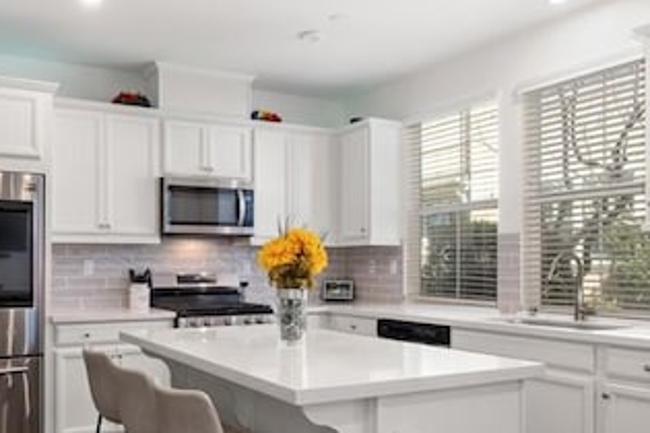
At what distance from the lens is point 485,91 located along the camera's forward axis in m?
4.65

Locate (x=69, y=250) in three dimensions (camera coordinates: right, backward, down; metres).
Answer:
(-1.85, -4.37, 0.24)

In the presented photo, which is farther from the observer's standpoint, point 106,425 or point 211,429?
point 106,425

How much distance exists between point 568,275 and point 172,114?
9.26 feet

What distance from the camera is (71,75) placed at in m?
4.54

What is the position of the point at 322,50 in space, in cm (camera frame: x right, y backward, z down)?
(-5, -458, -114)

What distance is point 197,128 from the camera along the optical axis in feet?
15.4

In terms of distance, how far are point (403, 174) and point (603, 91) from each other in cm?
167

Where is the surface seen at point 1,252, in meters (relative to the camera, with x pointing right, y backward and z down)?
(-1.85, -3.39, 0.20)

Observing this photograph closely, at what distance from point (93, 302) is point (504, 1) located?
3.27m

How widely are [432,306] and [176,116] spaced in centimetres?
239

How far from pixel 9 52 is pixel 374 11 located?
244 cm

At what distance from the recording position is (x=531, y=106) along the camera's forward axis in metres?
4.41

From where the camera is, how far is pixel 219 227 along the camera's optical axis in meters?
4.71

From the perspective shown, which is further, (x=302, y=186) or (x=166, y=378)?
(x=302, y=186)

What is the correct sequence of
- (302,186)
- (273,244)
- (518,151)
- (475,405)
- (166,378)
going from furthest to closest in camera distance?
(302,186), (518,151), (166,378), (273,244), (475,405)

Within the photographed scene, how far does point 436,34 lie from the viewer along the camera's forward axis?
4.38m

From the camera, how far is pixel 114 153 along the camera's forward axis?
4.35 metres

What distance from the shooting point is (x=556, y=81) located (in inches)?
166

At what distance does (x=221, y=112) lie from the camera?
490cm

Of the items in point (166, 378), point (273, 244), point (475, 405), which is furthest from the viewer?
point (166, 378)

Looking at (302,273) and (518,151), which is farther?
(518,151)

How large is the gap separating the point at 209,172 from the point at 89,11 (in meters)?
1.48
